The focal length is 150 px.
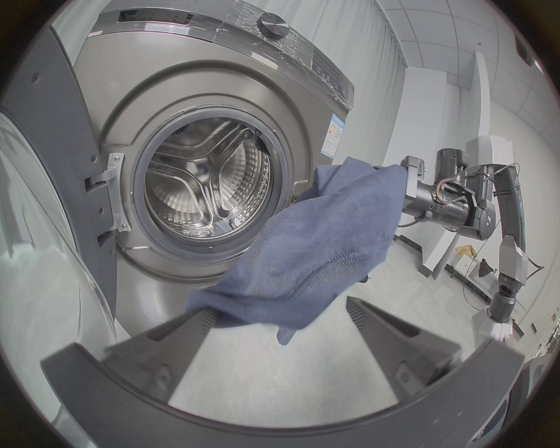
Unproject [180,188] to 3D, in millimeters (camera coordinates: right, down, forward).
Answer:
(-343, -119, 463)

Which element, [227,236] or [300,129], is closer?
[300,129]

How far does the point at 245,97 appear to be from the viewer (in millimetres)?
211

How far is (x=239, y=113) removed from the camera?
0.215 meters

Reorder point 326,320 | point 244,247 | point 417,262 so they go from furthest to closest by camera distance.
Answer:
point 417,262 → point 326,320 → point 244,247

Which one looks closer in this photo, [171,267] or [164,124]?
[164,124]

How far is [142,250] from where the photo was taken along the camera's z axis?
8.87 inches

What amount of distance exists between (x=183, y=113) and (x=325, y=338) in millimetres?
779

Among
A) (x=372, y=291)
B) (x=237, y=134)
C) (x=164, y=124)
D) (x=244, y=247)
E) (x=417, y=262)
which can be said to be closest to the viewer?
(x=164, y=124)

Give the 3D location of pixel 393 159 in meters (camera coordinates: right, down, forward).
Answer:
(1.728, -0.965, 1.854)

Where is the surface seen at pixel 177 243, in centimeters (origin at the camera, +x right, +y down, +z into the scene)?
(-22.4, 4.5, 29.1)

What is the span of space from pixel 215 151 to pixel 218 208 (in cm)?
22.3

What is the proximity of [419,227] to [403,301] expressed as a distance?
5.713ft

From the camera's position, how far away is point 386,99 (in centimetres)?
132.4

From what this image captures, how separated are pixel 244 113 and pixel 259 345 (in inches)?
25.31

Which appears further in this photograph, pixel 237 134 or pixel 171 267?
pixel 237 134

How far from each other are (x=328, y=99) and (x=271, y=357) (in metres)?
0.760

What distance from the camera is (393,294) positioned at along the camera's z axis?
0.838 m

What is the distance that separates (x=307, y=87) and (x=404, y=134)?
253.8 centimetres

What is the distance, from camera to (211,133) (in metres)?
0.434

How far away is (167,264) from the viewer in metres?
0.267

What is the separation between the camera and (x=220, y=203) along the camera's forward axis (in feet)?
1.908

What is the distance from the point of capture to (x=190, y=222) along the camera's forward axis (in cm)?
52.3
